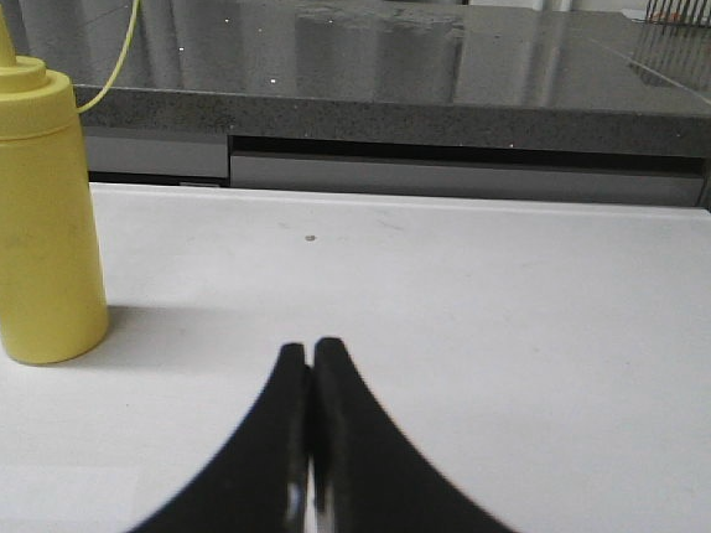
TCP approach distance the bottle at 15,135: 19.1cm.
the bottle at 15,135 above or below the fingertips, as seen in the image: Above.
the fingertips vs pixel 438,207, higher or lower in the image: Lower.
